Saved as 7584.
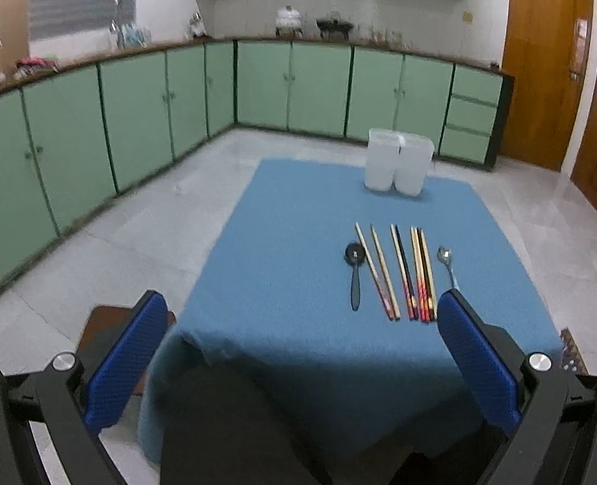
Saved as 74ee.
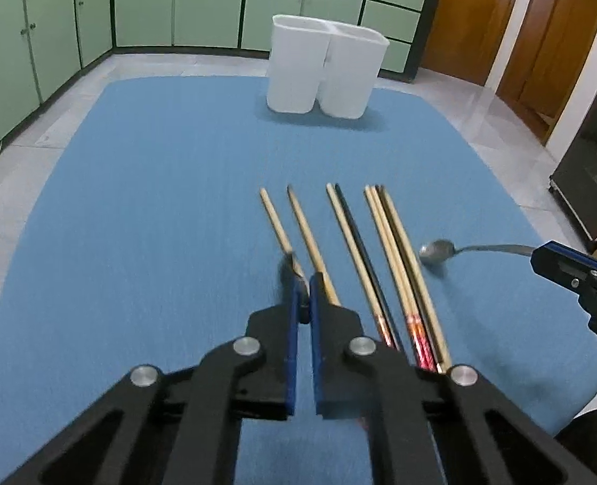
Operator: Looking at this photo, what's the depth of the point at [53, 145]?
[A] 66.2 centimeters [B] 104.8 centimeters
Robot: [B]
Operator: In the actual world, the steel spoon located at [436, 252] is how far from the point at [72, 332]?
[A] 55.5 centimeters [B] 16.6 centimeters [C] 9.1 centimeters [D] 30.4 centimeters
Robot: [D]
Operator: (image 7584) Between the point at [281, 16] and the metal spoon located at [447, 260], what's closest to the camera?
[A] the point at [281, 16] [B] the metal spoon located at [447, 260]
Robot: [B]
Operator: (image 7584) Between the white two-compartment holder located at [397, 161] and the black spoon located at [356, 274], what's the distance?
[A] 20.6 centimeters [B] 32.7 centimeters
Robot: [B]
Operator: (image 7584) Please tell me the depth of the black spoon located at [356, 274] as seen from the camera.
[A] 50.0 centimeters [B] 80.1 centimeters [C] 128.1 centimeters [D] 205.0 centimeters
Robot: [A]
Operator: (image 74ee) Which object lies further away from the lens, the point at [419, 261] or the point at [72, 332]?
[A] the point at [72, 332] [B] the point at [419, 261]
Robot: [B]
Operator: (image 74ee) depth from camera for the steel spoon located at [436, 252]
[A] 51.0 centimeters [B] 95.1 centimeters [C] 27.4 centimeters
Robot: [C]
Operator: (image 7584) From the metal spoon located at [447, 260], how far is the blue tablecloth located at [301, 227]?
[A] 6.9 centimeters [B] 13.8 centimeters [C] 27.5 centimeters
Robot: [C]
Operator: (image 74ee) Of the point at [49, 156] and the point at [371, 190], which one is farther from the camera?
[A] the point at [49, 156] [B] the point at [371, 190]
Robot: [A]
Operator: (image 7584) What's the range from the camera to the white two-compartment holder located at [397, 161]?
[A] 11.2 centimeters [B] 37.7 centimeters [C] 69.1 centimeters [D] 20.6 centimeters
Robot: [C]
